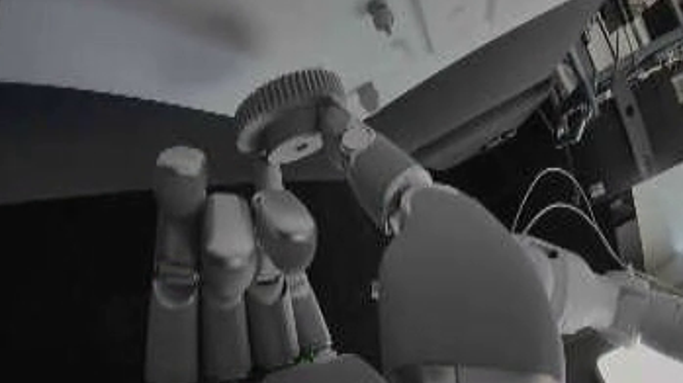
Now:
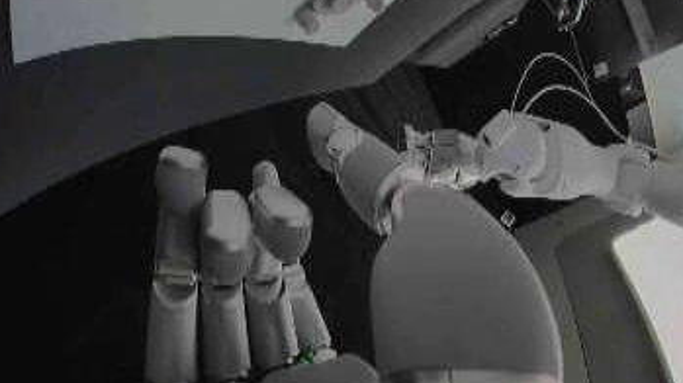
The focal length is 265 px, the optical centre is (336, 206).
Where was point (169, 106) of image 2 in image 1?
[122, 165]
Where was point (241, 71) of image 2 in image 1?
[209, 147]
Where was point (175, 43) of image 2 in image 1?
[122, 102]
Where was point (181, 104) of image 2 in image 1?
[136, 166]
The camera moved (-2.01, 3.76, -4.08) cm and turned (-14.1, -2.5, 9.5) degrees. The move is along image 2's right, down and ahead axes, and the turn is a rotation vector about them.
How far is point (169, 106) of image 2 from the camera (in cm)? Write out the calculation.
Match in image 1: (122, 165)
Lens distortion: too large to triangulate
Depth ≈ 23.3 cm
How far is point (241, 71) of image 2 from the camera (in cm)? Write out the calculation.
Match in image 1: (209, 147)
Lens distortion: too large to triangulate
Depth ≈ 27.7 cm
